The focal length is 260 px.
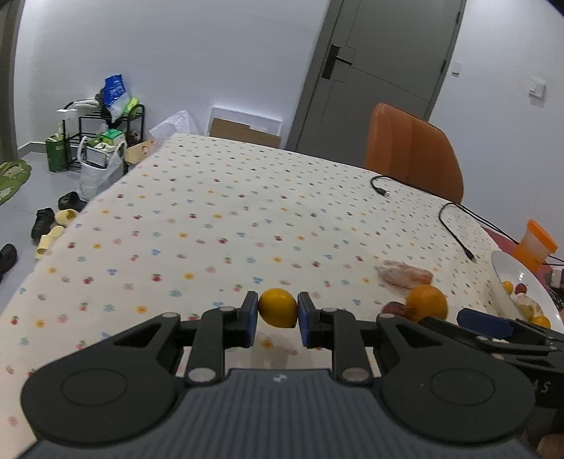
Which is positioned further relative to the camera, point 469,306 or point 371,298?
point 469,306

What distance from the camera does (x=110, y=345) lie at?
6.3 cm

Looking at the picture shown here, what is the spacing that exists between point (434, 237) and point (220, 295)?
0.355 metres

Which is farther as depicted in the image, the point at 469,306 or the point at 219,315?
the point at 469,306

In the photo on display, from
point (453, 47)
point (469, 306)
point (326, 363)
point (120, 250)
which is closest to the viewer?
point (326, 363)

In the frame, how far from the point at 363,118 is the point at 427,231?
1427mm

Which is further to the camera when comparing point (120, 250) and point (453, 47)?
point (453, 47)

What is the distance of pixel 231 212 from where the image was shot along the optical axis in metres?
0.286

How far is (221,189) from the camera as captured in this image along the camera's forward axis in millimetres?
317

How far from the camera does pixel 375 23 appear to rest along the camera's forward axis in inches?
45.41

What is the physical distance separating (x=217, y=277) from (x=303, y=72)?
159.2 centimetres

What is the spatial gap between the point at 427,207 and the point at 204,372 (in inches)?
21.36

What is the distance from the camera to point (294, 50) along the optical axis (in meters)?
1.305

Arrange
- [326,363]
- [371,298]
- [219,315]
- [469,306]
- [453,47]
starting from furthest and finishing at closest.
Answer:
[453,47], [469,306], [371,298], [326,363], [219,315]

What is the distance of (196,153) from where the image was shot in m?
0.392

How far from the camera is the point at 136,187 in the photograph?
0.275 metres

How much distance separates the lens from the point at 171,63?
1.313 meters

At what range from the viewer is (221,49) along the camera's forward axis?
1.288 meters

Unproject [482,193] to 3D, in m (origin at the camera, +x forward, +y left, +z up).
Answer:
(1.017, -1.016, 0.216)

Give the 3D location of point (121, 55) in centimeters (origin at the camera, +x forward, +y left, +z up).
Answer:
(121.9, 107.8, 123.0)

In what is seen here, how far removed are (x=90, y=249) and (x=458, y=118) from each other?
1.763 meters

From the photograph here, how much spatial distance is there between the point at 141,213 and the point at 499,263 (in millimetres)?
514

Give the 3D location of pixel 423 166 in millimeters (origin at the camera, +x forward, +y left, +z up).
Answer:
(714, -450, 219)
